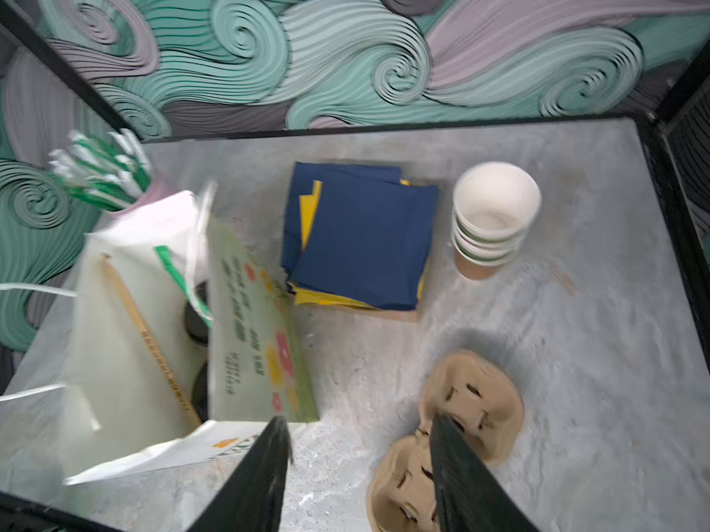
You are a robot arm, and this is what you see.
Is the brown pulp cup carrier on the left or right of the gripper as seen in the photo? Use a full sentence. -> Aligning the TCP with the brown pulp cup carrier requires a shift to the right.
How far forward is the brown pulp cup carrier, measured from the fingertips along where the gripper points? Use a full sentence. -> Only counting the approach direction, the brown pulp cup carrier is forward of the fingertip plane by 214 millimetres.
